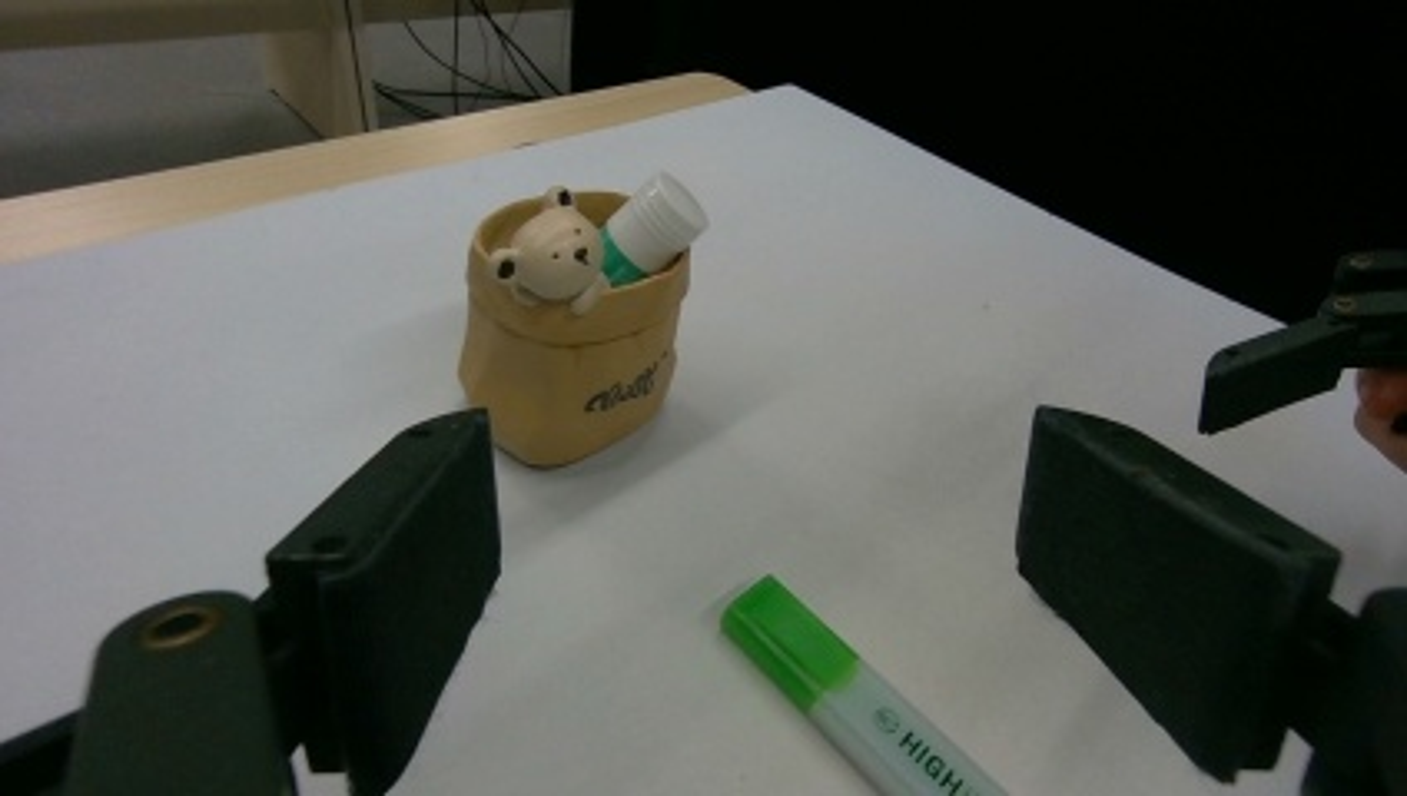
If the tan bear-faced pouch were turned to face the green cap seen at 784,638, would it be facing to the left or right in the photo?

Right

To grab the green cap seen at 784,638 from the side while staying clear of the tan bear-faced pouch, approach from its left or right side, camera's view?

Right

